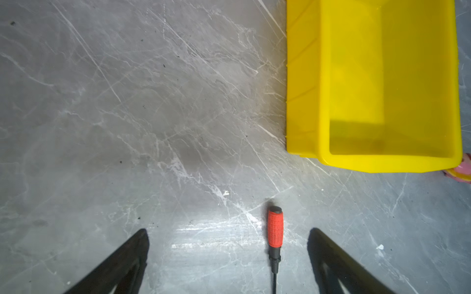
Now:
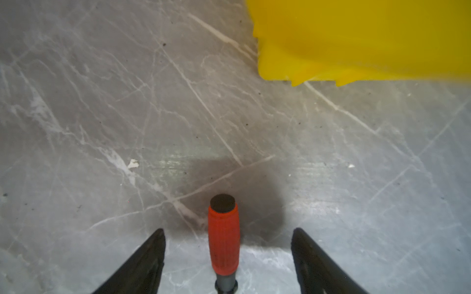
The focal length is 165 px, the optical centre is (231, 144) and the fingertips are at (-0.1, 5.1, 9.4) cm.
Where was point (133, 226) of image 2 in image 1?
[222, 230]
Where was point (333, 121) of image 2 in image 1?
[314, 170]
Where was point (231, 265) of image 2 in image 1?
[281, 241]
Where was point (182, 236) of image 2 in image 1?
[249, 233]
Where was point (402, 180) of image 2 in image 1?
[341, 195]
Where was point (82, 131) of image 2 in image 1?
[199, 176]
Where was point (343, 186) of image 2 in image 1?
[320, 199]
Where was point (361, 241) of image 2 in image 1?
[329, 225]
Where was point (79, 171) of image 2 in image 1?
[194, 199]
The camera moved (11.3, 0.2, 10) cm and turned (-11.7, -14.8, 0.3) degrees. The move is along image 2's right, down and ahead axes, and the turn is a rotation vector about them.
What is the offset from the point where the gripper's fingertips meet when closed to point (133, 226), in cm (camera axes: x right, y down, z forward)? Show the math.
Same point in image 1: (222, 230)
Lens distortion: small
With the camera's turn undone = (222, 230) rotated by (11.7, 14.8, -0.3) degrees = (265, 192)
Disparity in x = 265 - 133 = 132 px
Pixels from centre = 265 - 231 = 34 px
Depth = (focal length * move right - pixels from centre * move ahead) / disparity = (165 * 11.3 - 34 * 10) / 132 = (1864.5 - 340) / 132 = 1524.5 / 132 = 11.5 cm
Right of the camera ~ -6.8 cm
Down from the camera ~ 5.3 cm
Offset = (right, down, depth) - fingertips = (-6.8, 5.3, 11.5) - (-0.1, 5.1, 9.4) = (-6.7, 0.2, 2.1) cm
Between the fingers? no
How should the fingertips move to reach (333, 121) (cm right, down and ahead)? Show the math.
Same point in image 1: (314, 170)
Lens distortion: small
With the camera's turn undone = (314, 170) rotated by (11.7, 14.8, -0.3) degrees = (376, 137)
Disparity in x = 376 - 333 = 43 px
Pixels from centre = 376 - 231 = 145 px
Depth = (focal length * move right - pixels from centre * move ahead) / disparity = (165 * 11.3 - 145 * 10) / 43 = (1864.5 - 1450) / 43 = 414.5 / 43 = 9.6 cm
Right of the camera = (x - centre x) * depth / focal length = (333 - 231) * 9.6 / 165 = 5.9 cm
Down from the camera = (y - centre y) * depth / focal length = (121 - 144) * 9.6 / 165 = -1.3 cm
Offset = (right, down, depth) - fingertips = (5.9, -1.3, 9.6) - (-0.1, 5.1, 9.4) = (6.0, -6.4, 0.2) cm
Between the fingers? no
